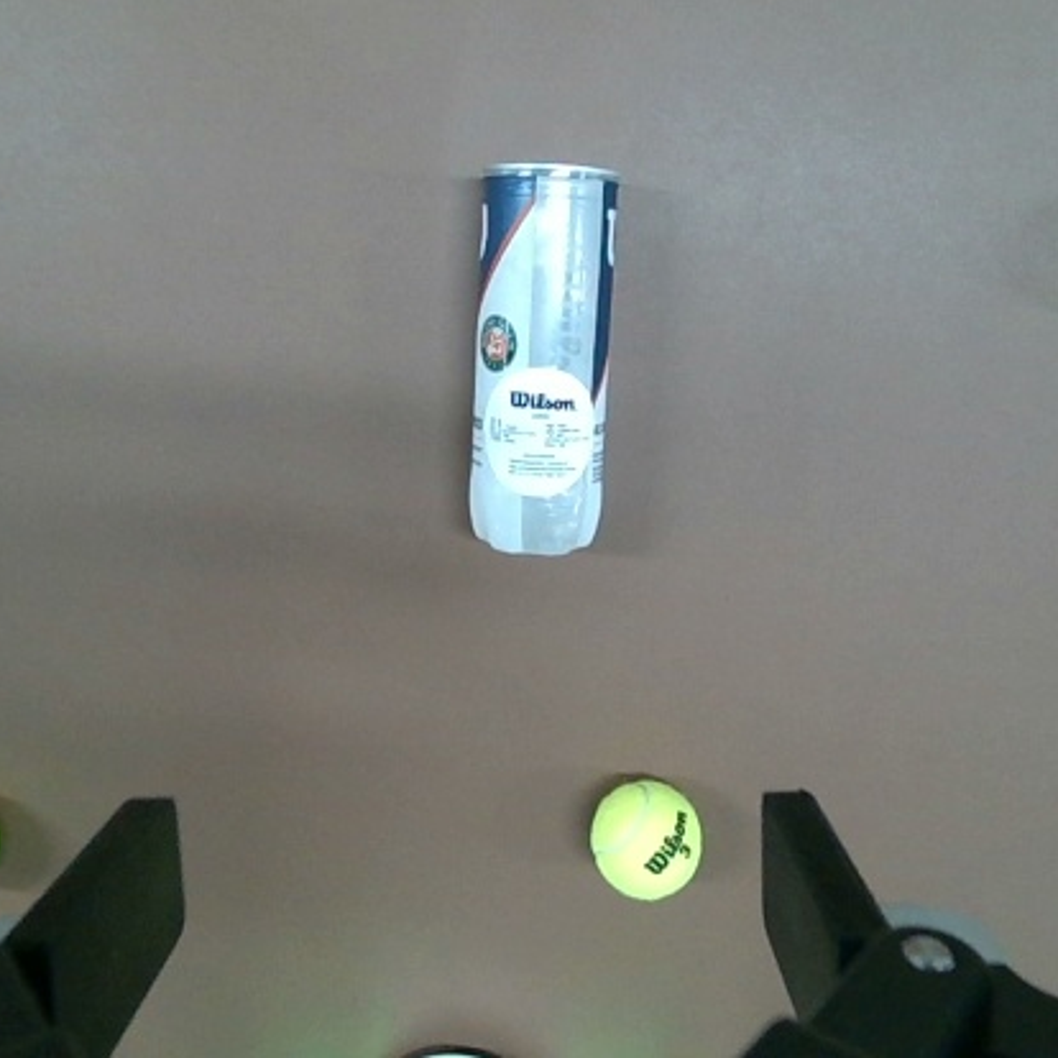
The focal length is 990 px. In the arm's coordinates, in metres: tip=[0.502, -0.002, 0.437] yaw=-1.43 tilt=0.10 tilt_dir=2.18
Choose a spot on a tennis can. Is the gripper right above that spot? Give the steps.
Tennis can: pixel (545, 353)
Where the gripper would land: (569, 450)
Offset right in the picture ≈ -0.012 m
Offset up in the picture ≈ 0.052 m
Picture right, in the arm's axes = (cos(yaw), sin(yaw)) = (cos(-1.43), sin(-1.43)) = (0.140, -0.990)
Picture up, in the arm's axes = (-sin(yaw), cos(yaw)) = (0.990, 0.140)
Move = offset right × picture right + offset up × picture up = -0.012 × (0.140, -0.990) + 0.052 × (0.990, 0.140) = (0.050, 0.019) m
New position = tip + move = (0.502, -0.002) + (0.050, 0.019) = (0.552, 0.017) m
Length of the move = √(0.050² + 0.019²) = 0.053 m
Lined up (within 0.02 m)? 0.053 ≥ 0.02, so no
